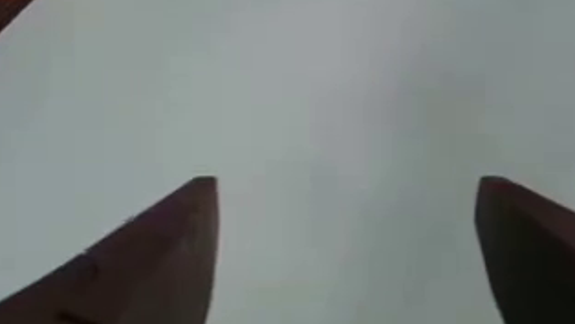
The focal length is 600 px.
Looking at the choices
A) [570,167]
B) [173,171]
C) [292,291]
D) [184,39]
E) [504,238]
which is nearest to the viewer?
[504,238]

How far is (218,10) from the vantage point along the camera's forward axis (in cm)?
42.0

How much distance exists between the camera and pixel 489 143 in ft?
1.198

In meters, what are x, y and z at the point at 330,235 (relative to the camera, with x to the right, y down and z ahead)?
(0.022, 0.037, 0.309)

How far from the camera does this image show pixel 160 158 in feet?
1.074

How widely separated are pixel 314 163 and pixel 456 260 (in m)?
0.092

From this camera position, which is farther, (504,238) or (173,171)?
(173,171)

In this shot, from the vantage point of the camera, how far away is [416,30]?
1.423 feet

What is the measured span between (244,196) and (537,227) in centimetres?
24.0

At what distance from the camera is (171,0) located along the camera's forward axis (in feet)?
1.385

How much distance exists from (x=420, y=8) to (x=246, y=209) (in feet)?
0.774

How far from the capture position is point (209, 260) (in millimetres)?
100

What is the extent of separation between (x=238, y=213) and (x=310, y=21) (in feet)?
0.578

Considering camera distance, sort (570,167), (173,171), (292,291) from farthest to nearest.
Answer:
(570,167) → (173,171) → (292,291)

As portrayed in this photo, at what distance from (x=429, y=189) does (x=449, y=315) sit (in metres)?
0.075

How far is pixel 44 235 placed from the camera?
0.950 ft

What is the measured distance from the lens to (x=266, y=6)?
0.431 metres

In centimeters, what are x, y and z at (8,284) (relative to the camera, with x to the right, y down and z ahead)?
(-12.3, 5.3, 27.2)

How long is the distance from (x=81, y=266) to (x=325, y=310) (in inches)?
8.71

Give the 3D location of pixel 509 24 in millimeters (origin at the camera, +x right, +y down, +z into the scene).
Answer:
(175, -108, 454)

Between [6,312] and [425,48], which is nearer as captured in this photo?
[6,312]

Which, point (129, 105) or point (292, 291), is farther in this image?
point (129, 105)

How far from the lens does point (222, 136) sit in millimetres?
344
